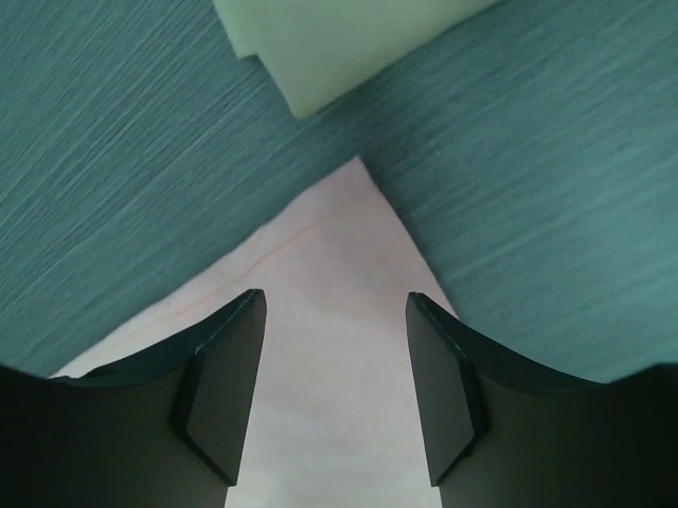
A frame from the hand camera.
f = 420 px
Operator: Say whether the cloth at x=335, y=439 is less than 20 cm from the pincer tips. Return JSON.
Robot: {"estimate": true}
